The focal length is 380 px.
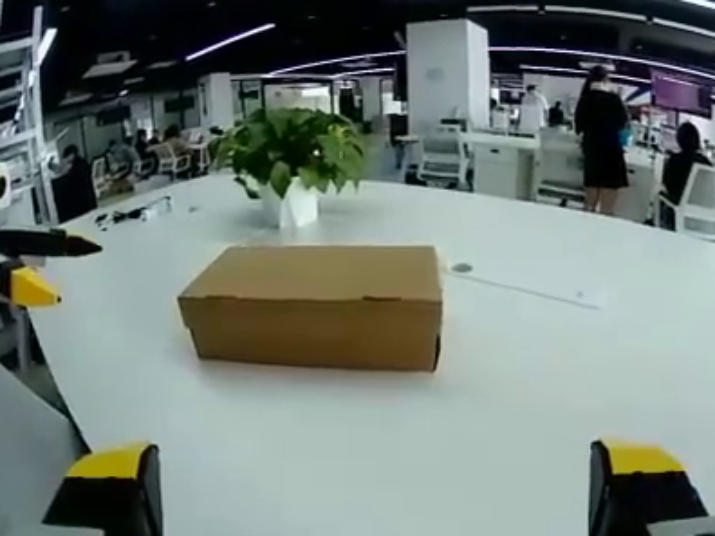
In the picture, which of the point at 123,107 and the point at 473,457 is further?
the point at 123,107

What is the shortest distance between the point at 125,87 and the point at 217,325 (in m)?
7.047

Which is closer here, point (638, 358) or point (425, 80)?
point (638, 358)

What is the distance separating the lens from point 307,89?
19.298 feet

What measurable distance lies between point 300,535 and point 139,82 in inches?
288.58

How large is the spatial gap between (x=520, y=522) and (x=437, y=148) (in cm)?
351.2

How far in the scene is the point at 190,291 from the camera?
416mm

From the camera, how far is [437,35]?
4932 mm

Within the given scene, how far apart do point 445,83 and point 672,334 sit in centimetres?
562.9

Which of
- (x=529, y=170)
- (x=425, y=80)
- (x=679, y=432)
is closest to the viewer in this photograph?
(x=679, y=432)

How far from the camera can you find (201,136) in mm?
5675

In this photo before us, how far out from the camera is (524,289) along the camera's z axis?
56.8 centimetres

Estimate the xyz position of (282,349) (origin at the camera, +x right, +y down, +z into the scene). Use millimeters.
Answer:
(-85, 91, 418)

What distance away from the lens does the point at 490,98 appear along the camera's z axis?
5.475 m

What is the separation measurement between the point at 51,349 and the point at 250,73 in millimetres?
6676

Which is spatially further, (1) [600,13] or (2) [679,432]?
(1) [600,13]

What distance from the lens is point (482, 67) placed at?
17.149 ft

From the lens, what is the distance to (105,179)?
15.390 ft

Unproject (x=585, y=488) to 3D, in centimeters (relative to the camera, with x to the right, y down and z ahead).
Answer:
(18.9, 18.2, 23.5)

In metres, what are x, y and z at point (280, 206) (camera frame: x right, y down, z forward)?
(-0.184, -0.147, 0.891)

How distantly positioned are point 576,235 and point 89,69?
22.954ft

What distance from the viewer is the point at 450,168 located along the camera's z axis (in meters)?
3.362

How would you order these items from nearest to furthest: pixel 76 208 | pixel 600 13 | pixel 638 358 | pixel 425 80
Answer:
pixel 638 358 < pixel 76 208 < pixel 600 13 < pixel 425 80
